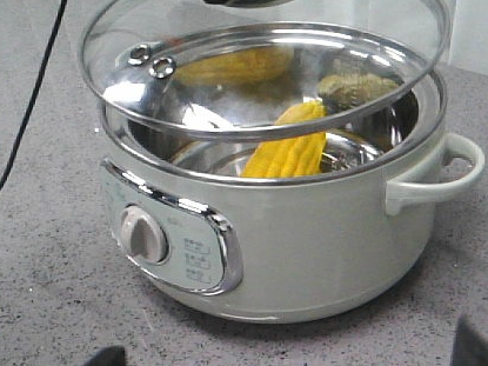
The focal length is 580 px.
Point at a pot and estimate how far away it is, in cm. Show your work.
Pixel: (303, 247)
Edge pixels: (101, 174), (443, 121)
Apparent span = sqrt((443 - 101)^2 + (174 - 121)^2) = 346 px
Actual span ≈ 22.0 cm
Distance from the camera = focal length * actual span / apparent span = 580 * 22.0 / 346 = 36.9 cm
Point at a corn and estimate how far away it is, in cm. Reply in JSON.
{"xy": [286, 157], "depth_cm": 42.6}
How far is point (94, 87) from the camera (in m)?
0.382
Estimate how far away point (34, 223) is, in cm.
51.1
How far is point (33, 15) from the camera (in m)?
0.912
